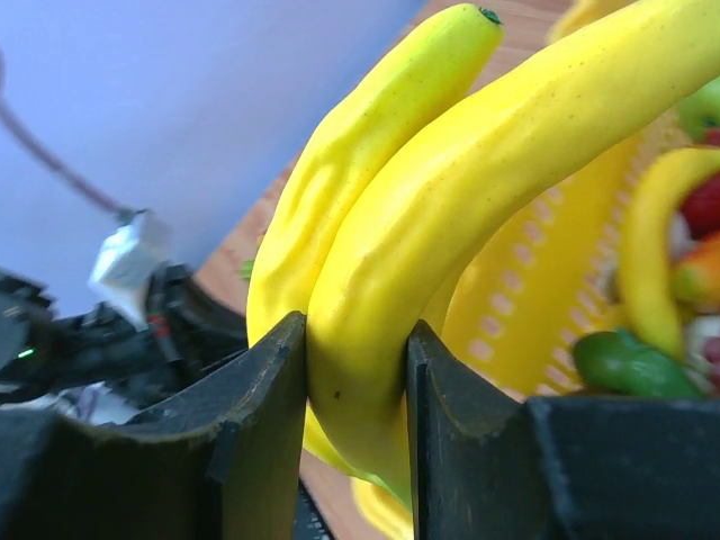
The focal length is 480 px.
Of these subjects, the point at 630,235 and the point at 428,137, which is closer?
the point at 428,137

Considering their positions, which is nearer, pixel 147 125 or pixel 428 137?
pixel 428 137

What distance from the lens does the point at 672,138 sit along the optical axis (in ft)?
1.287

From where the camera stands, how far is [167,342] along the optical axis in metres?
0.365

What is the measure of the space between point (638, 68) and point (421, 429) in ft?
0.282

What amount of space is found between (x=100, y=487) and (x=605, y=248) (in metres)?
0.377

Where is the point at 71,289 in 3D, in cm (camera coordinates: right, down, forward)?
(-48.2, 3.3, 82.0)

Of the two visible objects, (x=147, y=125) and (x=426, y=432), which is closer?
(x=426, y=432)

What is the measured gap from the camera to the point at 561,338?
13.44 inches

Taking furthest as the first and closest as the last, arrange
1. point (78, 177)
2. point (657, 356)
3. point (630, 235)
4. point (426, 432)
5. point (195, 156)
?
1. point (195, 156)
2. point (78, 177)
3. point (630, 235)
4. point (657, 356)
5. point (426, 432)

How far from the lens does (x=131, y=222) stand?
1.083 ft

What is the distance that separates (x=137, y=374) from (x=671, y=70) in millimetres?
398

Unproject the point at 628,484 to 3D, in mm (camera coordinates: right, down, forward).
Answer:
(17, 14, 30)

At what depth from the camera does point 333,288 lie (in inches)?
4.73

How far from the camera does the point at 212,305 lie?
1.316ft

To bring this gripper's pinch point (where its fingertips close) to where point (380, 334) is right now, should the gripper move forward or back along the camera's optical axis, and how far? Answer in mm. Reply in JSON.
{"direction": "back", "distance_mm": 29}

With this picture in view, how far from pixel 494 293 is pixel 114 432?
0.836ft

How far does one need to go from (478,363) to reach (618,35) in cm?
21.1

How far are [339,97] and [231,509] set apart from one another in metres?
0.909

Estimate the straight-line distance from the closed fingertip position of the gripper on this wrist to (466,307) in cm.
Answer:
12.8

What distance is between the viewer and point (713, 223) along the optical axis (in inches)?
13.11

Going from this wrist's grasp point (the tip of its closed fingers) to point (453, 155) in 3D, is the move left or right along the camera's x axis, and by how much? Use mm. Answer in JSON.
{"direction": "right", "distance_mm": 21}

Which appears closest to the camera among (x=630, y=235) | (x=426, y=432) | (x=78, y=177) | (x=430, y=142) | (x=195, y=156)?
(x=426, y=432)

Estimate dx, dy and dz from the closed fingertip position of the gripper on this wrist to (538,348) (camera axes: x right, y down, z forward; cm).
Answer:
(12.1, 3.6, 17.2)

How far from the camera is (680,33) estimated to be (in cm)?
9.3

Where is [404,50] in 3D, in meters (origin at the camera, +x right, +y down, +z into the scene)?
(0.011, -0.056, 0.121)

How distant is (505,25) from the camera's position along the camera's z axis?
27.99 inches
